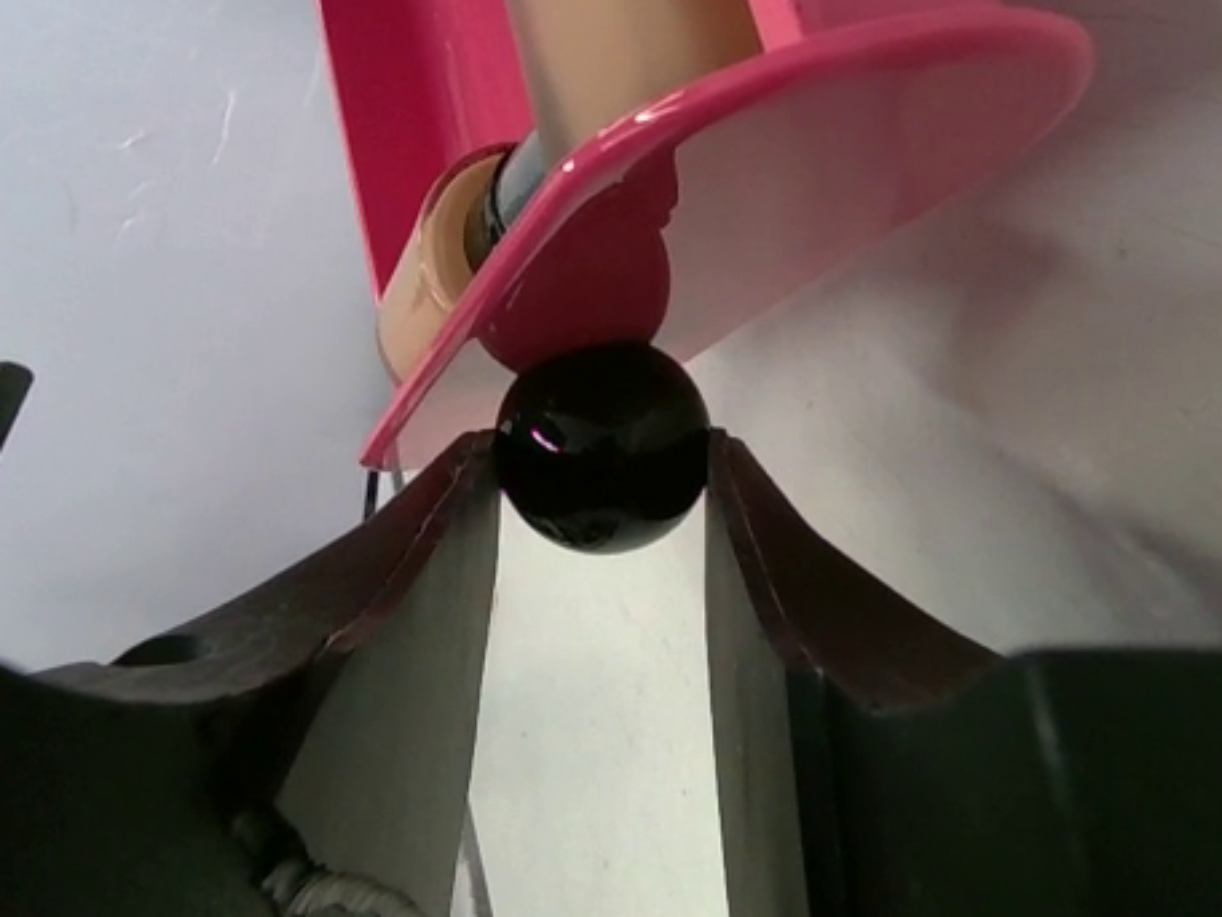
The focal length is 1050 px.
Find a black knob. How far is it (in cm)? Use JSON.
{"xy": [604, 424], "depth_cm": 13.6}
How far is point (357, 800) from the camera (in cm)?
7.1
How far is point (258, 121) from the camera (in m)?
0.780
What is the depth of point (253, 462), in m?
0.880
